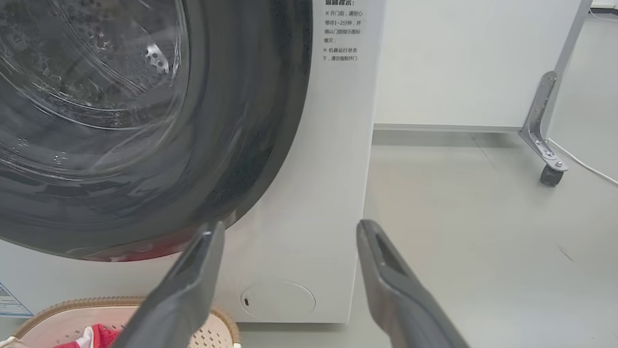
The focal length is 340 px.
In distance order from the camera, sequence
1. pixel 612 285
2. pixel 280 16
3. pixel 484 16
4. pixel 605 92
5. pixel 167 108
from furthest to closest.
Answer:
pixel 605 92
pixel 484 16
pixel 612 285
pixel 167 108
pixel 280 16

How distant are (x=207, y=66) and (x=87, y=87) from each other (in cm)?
15.8

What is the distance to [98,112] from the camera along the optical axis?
0.359 meters

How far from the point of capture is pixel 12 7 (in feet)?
1.033

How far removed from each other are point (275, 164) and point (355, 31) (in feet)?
0.425

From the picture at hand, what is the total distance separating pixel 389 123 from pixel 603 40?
2.091 metres

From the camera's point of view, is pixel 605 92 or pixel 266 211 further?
pixel 605 92

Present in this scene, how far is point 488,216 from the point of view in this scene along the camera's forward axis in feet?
2.541

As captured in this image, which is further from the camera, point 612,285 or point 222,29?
point 612,285

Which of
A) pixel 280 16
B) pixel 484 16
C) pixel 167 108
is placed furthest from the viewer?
pixel 484 16

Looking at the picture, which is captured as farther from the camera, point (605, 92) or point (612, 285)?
point (605, 92)

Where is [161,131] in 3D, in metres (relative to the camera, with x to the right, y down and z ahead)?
(-0.144, -0.041, 0.332)

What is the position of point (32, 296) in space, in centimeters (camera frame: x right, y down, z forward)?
(-42.6, 18.6, 47.5)

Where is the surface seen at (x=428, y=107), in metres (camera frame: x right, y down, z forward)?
(0.326, -0.179, 0.953)

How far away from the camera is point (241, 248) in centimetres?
41.2

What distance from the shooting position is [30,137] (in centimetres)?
36.2

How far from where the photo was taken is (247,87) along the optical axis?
0.948 ft

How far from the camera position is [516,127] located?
971 millimetres

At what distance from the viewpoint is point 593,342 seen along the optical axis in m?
0.495

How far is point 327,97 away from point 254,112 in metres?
0.065

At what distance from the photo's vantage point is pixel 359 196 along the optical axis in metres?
0.370

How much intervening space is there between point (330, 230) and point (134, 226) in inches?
8.64

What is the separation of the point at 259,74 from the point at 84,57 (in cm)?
19.2
